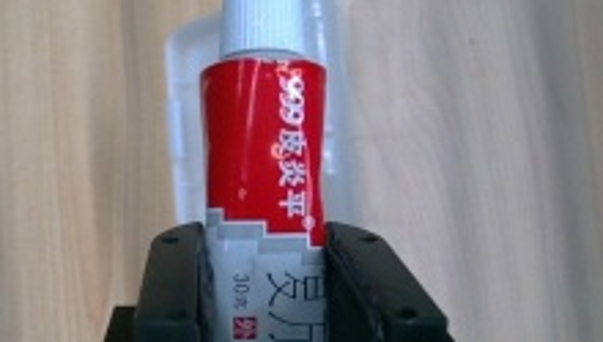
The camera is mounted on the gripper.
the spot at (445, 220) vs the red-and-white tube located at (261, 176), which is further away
the spot at (445, 220)
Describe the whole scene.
Two black gripper jaws are on either side of a red and silver-grey tube with a white ribbed cap and Chinese writing on it. Behind the tube is a pale, translucent plastic object. The surface underneath has a light wood-grain pattern.
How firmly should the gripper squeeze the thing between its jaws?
Gently, so it doesn't burst or leak.
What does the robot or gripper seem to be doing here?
It seems to be gripping a tube to pick it up or move it.
